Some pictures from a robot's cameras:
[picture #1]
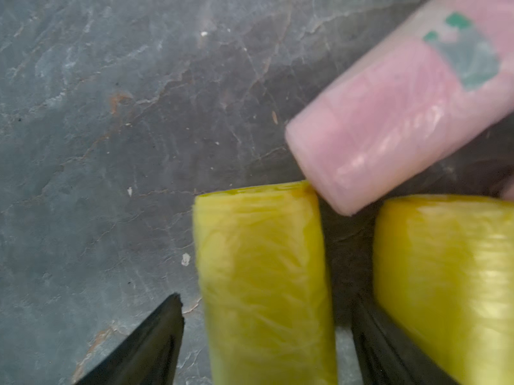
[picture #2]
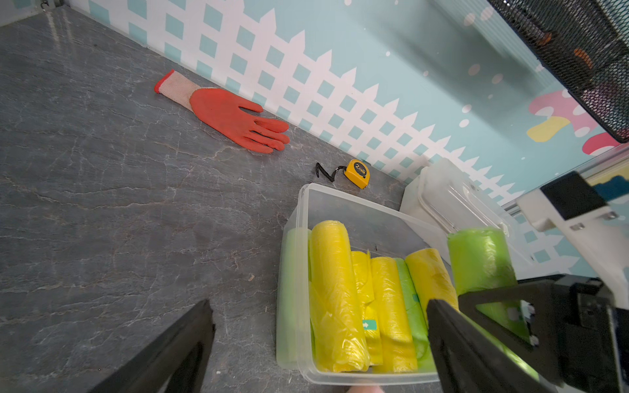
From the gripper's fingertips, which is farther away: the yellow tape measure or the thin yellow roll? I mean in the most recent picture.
yellow tape measure

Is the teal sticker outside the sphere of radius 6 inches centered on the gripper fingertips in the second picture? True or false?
True.

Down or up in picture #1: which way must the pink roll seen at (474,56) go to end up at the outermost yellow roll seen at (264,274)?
down

